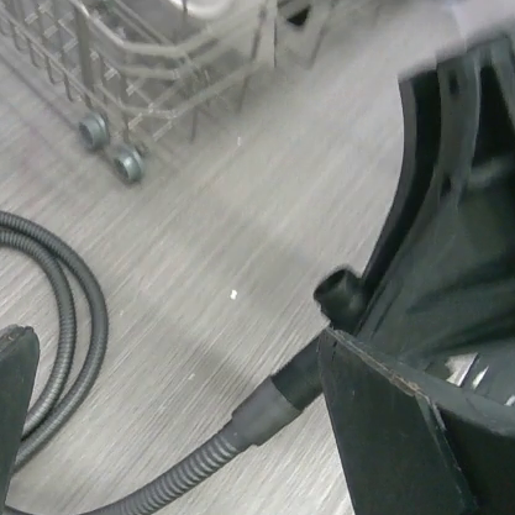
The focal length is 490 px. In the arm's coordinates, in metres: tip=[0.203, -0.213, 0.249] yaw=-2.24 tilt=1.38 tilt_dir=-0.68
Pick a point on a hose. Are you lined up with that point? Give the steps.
Hose: at (266, 411)
Where the gripper would land, going straight down: (161, 456)
Offset right in the image ≈ 0.040 m
Offset up in the image ≈ -0.008 m, after correcting for the viewing angle (in raw pixels, the point is above the landing spot)
Image right, in the arm's axes = (cos(yaw), sin(yaw)) = (cos(-2.24), sin(-2.24)) = (-0.620, -0.784)
Image up, in the arm's axes = (-sin(yaw), cos(yaw)) = (0.784, -0.620)
Move = offset right × image right + offset up × image up = 0.040 × (-0.620, -0.784) + (-0.008) × (0.784, -0.620) = (-0.031, -0.026) m
Target = tip + move = (0.203, -0.213) + (-0.031, -0.026) = (0.172, -0.239) m
Length of the move = √((-0.031)² + (-0.026)²) = 0.040 m
Lined up (within 0.02 m)? 0.040 ≥ 0.02, so no
